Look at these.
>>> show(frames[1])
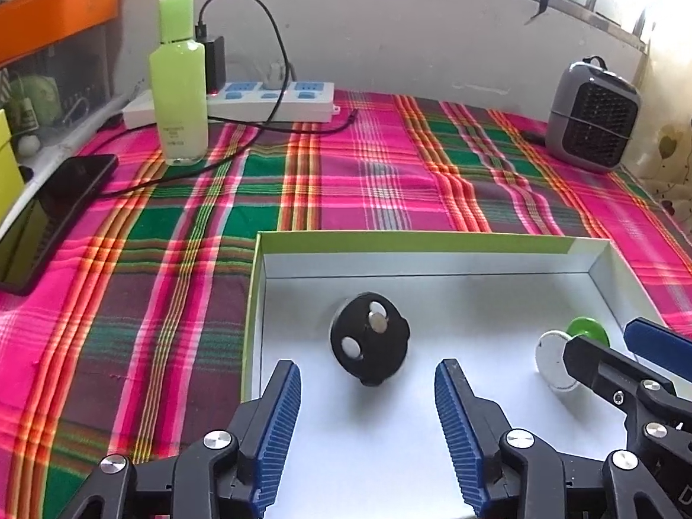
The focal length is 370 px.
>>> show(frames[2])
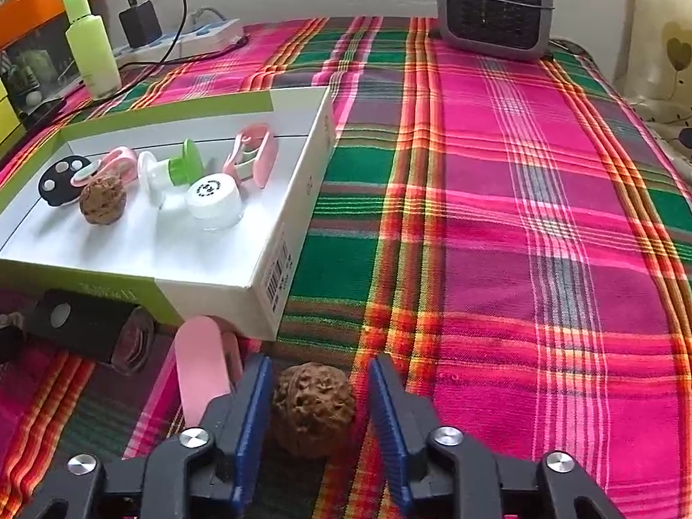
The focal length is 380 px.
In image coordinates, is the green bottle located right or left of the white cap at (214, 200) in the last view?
left

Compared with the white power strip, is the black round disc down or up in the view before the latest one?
down

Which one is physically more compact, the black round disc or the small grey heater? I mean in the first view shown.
black round disc

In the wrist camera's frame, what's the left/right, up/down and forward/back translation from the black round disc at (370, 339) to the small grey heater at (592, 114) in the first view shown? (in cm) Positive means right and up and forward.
26.6, 22.0, 17.6

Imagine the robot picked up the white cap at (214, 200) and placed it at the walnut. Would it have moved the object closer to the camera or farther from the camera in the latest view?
closer

